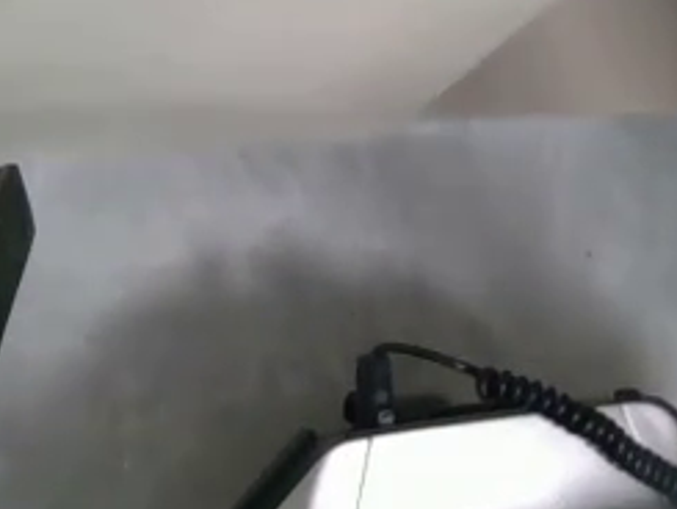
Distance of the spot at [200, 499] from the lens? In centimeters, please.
73.6 centimeters
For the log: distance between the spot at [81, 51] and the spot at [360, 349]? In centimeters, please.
45.0 centimeters
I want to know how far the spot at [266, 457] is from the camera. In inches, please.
29.8 inches
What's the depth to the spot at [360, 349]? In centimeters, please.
78.7 centimeters
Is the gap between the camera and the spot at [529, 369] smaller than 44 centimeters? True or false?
false
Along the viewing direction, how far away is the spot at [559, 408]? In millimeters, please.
568 millimeters
